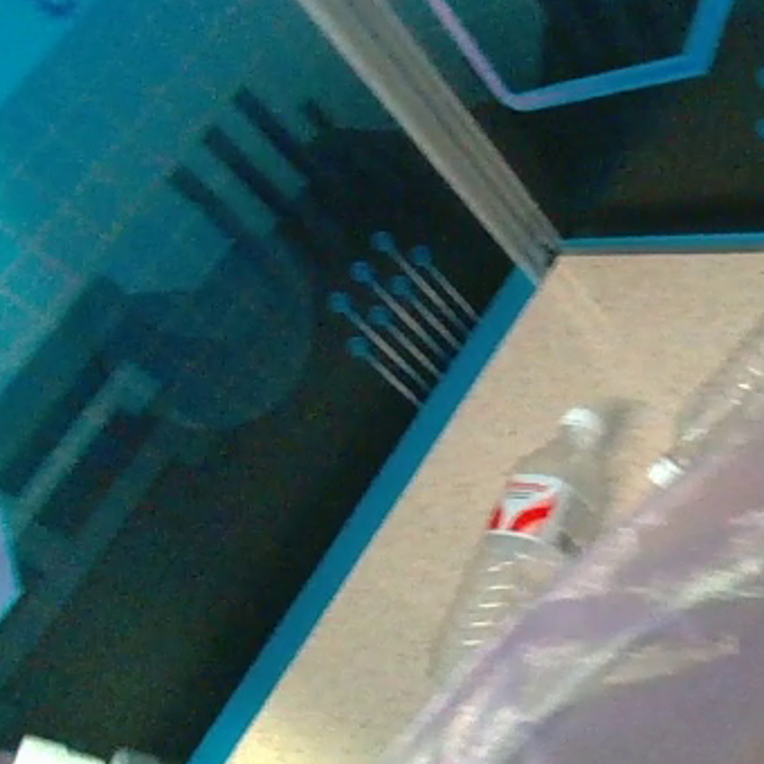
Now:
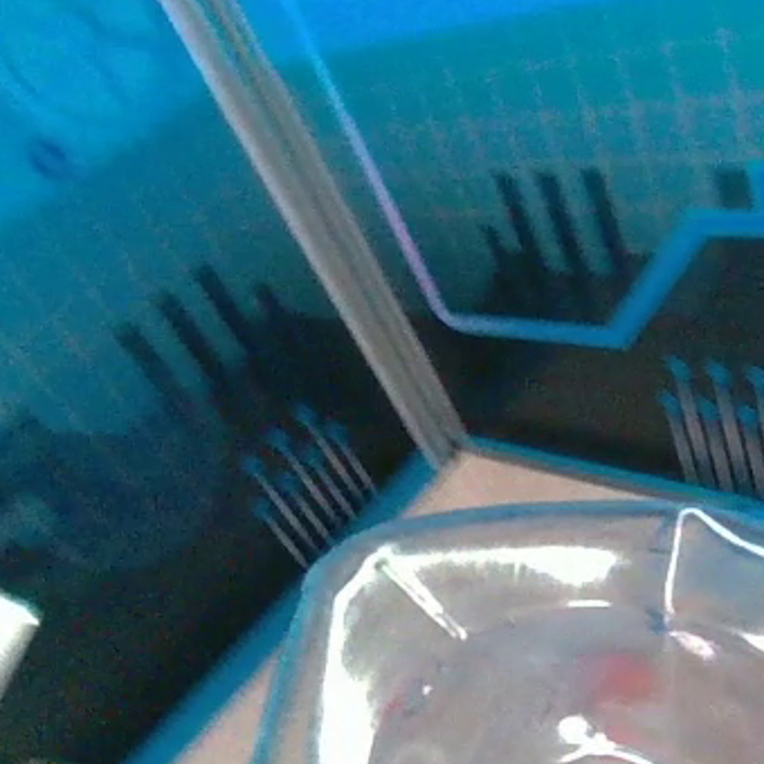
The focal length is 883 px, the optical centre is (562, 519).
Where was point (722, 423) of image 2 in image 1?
out of view
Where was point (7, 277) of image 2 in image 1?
[46, 135]
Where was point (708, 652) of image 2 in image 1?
moved
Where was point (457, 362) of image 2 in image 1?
[532, 153]
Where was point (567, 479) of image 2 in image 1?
[671, 256]
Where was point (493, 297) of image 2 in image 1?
[551, 58]
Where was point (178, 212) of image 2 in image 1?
[202, 34]
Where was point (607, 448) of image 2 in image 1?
[709, 210]
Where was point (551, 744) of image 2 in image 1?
moved
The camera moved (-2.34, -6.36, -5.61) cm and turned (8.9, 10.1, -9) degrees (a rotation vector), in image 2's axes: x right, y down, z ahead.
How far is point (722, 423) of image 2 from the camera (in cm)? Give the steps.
Match in image 1: out of view, so can't triangulate
Depth: about 72.9 cm
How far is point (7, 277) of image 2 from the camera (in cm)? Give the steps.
Match in image 1: (46, 135)
Lens distortion: too large to triangulate
Depth: about 64.3 cm
